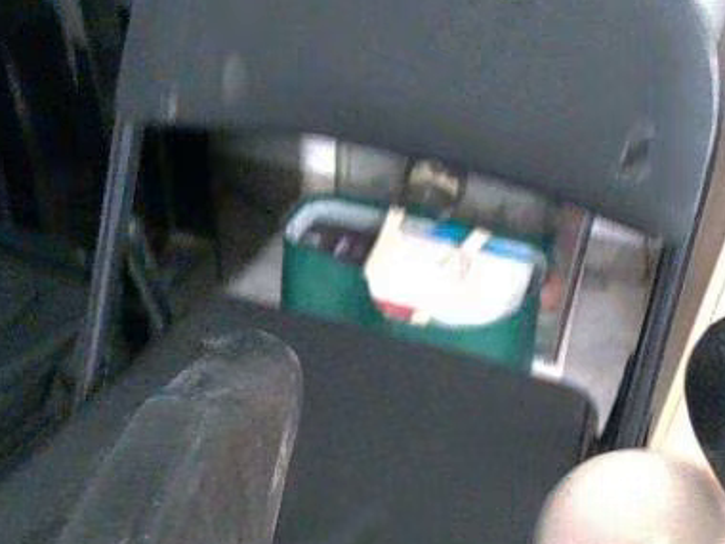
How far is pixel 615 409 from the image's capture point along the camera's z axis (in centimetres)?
56.5

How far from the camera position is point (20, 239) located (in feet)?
3.58

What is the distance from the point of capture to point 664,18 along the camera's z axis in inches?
19.46

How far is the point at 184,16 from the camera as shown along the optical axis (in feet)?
1.93

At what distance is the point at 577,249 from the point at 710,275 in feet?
1.04

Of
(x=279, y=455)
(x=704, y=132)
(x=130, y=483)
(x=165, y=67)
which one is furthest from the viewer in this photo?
(x=165, y=67)

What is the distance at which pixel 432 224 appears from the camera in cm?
113.8

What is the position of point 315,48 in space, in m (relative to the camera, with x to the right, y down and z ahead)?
(-0.031, -0.156, 0.567)

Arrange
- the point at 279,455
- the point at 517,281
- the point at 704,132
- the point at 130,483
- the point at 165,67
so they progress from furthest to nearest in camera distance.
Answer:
the point at 517,281, the point at 165,67, the point at 704,132, the point at 279,455, the point at 130,483

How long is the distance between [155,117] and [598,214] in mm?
331

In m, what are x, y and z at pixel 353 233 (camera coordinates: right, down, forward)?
(-0.009, -0.053, 1.132)

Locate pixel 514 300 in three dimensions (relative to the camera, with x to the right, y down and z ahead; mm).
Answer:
(197, 38, 993)

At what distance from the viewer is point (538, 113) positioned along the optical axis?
52.5 centimetres

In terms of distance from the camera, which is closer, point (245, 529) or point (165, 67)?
point (245, 529)

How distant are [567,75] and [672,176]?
0.10 meters

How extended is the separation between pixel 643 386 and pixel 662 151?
16.1 centimetres

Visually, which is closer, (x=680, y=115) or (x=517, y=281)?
(x=680, y=115)

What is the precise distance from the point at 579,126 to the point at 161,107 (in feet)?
1.00

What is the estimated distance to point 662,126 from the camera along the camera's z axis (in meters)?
0.50

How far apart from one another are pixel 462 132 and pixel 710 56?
169mm

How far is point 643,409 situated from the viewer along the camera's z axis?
52.7 centimetres

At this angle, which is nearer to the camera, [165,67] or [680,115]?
[680,115]

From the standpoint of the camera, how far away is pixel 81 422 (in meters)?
0.59
